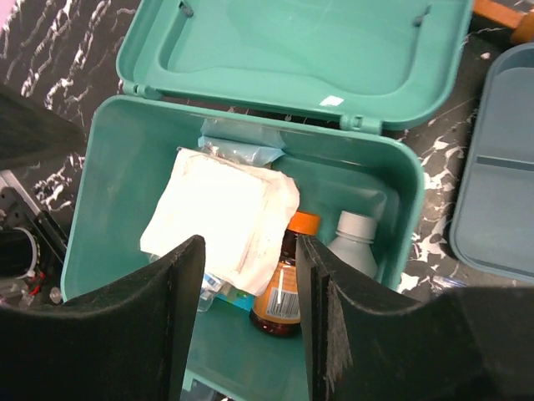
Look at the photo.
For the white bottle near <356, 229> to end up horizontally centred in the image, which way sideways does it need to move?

left

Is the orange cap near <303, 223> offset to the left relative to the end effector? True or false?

false

